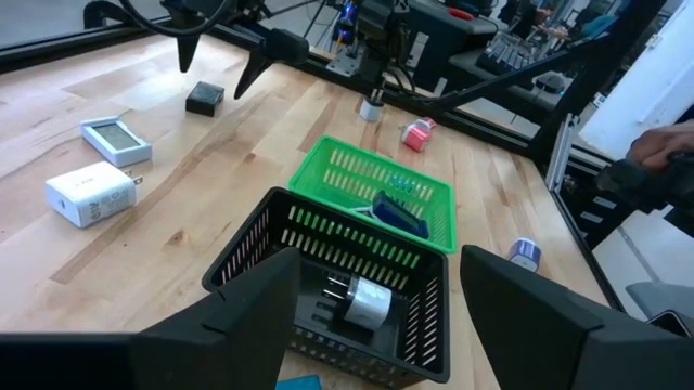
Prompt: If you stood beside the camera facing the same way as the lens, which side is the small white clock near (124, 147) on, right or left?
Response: left

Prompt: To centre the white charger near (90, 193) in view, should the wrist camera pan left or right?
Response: left

